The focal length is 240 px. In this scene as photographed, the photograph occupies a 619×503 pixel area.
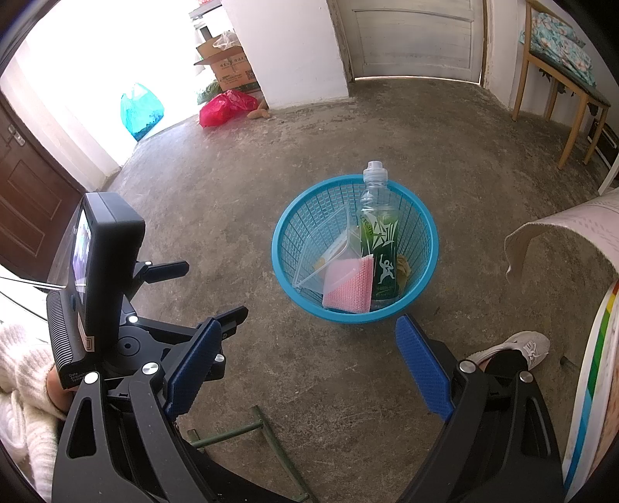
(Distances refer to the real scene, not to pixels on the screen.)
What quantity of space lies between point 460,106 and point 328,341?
1121mm

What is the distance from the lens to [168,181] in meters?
0.967

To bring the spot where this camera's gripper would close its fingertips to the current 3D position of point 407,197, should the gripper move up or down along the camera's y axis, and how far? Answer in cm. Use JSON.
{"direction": "up", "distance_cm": 13.0}

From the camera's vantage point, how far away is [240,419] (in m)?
0.440

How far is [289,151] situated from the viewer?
82.0 centimetres

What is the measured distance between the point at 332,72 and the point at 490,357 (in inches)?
44.45

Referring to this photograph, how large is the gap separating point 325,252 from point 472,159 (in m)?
0.627

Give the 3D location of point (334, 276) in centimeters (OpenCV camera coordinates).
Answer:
(4.7, 3.4, 39.0)

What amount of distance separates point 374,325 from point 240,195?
0.589m

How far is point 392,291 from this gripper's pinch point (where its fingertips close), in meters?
0.262

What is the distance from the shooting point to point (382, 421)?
37.8 centimetres

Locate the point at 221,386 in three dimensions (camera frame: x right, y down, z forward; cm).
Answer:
(-20.4, 31.7, 48.7)

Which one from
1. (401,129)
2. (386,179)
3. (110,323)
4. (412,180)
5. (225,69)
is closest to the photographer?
(110,323)

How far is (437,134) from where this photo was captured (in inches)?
27.58

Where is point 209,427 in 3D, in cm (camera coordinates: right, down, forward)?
(-24.0, 42.6, 43.9)

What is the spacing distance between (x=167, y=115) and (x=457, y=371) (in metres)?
2.284

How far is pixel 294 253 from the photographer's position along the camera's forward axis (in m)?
0.414

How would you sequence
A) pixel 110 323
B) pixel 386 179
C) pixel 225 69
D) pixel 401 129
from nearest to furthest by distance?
pixel 110 323 → pixel 386 179 → pixel 401 129 → pixel 225 69

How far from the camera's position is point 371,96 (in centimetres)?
89.9

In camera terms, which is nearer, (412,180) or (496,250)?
(496,250)

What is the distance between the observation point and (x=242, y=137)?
0.958 metres

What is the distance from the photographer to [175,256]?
72.3cm

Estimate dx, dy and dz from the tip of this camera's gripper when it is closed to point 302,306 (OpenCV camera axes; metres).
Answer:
(-0.006, 0.033, 0.188)

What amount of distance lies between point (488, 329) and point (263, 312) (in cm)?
53.5

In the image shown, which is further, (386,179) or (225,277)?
(225,277)

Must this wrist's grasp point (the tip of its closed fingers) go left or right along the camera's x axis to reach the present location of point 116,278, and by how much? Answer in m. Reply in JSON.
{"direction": "left", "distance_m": 0.096}

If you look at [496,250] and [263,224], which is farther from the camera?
[263,224]
